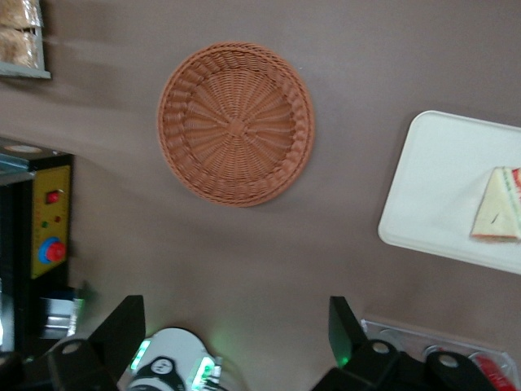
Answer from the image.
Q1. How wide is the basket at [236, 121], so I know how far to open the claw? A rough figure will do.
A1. Width-wise, the basket at [236, 121] comes in at 0.29 m.

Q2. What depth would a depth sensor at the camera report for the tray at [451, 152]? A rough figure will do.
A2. The tray at [451, 152] appears at a camera distance of 0.59 m.

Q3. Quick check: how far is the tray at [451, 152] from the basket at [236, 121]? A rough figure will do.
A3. Straight-line distance, the tray at [451, 152] to the basket at [236, 121]: 0.41 m.

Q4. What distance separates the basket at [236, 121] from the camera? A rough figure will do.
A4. The image puts the basket at [236, 121] at a depth of 0.61 m.

